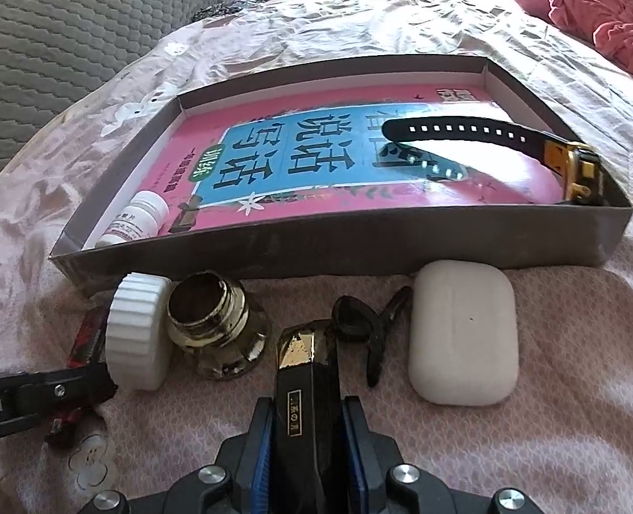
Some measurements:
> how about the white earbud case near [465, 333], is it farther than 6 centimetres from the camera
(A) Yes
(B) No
(A) Yes
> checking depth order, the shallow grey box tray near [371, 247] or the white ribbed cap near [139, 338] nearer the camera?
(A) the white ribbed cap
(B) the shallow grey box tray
(A) the white ribbed cap
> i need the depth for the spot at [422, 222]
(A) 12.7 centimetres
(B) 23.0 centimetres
(A) 12.7 centimetres
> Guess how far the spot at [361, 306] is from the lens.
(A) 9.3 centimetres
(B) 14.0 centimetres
(B) 14.0 centimetres
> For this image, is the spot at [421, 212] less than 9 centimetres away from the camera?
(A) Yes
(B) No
(B) No
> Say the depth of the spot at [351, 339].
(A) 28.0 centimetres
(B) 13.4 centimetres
(B) 13.4 centimetres
